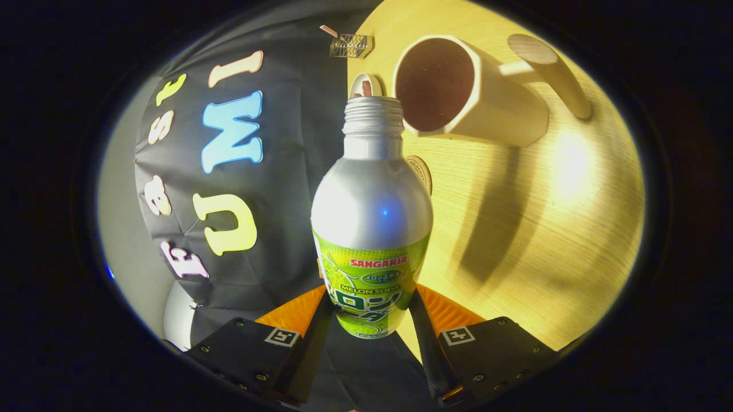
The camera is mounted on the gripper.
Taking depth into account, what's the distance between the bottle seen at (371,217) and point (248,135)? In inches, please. About 30.3 in.
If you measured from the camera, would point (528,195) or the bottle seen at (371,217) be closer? The bottle seen at (371,217).
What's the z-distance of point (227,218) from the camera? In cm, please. About 62.7 cm.
